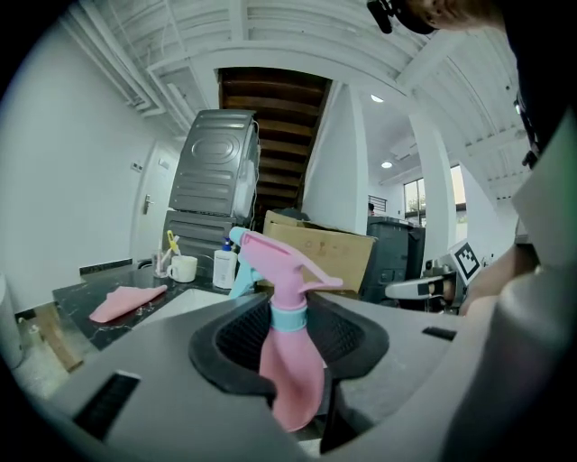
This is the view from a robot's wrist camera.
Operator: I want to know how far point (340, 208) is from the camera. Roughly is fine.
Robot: 1122 millimetres
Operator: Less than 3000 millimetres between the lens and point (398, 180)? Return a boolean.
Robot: False
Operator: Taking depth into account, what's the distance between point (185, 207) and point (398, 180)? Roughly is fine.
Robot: 6450 millimetres
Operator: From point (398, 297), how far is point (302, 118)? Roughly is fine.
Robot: 2002 millimetres
